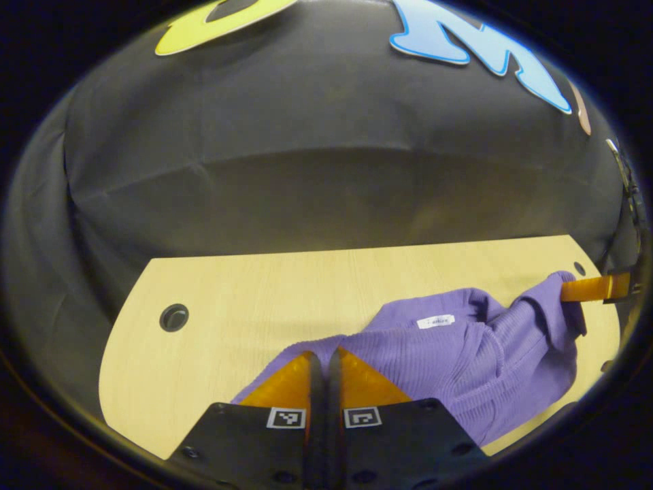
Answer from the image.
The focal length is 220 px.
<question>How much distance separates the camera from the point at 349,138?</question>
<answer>246 mm</answer>
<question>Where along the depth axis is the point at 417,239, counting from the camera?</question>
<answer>350 mm</answer>
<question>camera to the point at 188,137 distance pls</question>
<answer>243 mm</answer>
